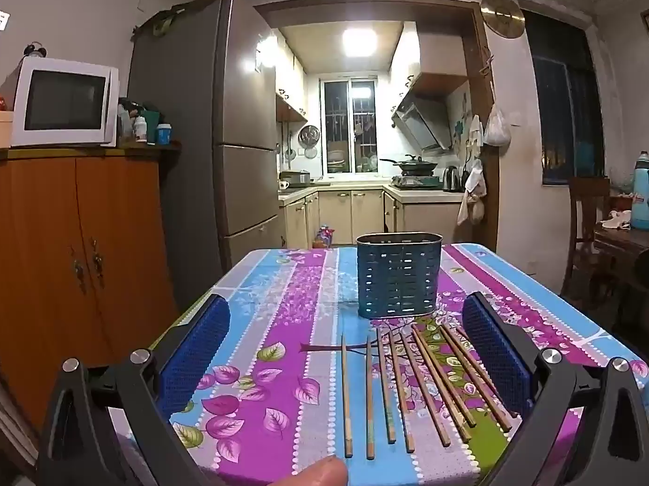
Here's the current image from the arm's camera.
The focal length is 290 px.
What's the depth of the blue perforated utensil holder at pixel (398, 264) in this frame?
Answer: The blue perforated utensil holder at pixel (398, 264) sits about 47.0 cm away.
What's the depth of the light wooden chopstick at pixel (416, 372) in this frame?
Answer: The light wooden chopstick at pixel (416, 372) sits about 33.0 cm away.
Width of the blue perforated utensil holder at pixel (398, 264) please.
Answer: Roughly 14.1 cm.
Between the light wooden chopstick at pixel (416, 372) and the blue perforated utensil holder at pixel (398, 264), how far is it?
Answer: Just about 18.7 cm.
